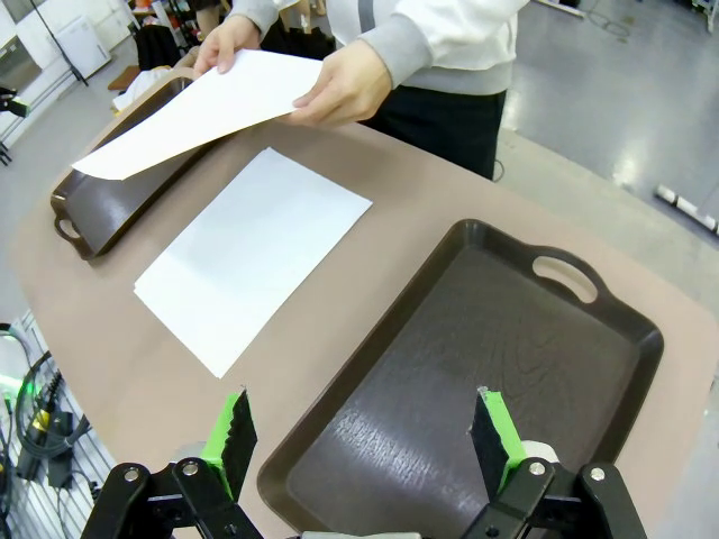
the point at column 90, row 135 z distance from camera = 236.6 centimetres
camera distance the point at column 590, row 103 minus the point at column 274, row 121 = 115.6 centimetres
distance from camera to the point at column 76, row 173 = 66.8 centimetres
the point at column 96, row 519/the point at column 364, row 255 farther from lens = the point at column 364, row 255
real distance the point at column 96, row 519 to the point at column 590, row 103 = 238.8 centimetres
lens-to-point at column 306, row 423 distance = 38.7 centimetres
